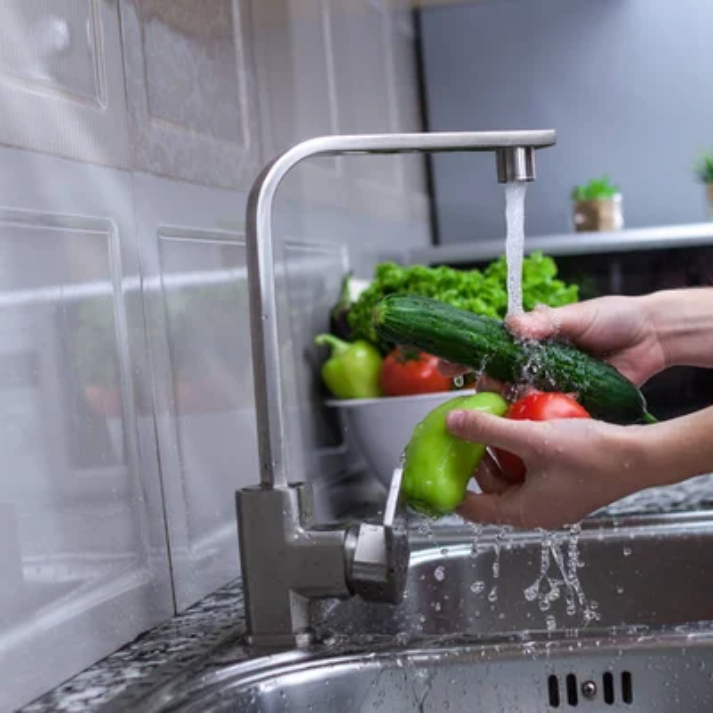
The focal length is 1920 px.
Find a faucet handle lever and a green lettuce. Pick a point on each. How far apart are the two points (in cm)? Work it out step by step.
Faucet handle lever: at (380, 553), depth ≈ 131.8 cm
Green lettuce: at (460, 289), depth ≈ 190.6 cm
Gap in the image plane ≈ 20.5 cm
Depth gap = 190.6 − 131.8 = 58.8 cm
Straight-line distance = √(gap in the image plane² + depth gap²) = √(20.5² + 58.8²) = 62.3 cm
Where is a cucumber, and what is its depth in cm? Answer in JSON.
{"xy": [508, 355], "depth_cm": 143.8}
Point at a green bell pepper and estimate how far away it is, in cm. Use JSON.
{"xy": [444, 457], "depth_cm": 134.4}
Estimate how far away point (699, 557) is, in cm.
168.6
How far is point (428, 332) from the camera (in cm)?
141.4
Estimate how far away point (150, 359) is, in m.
1.465
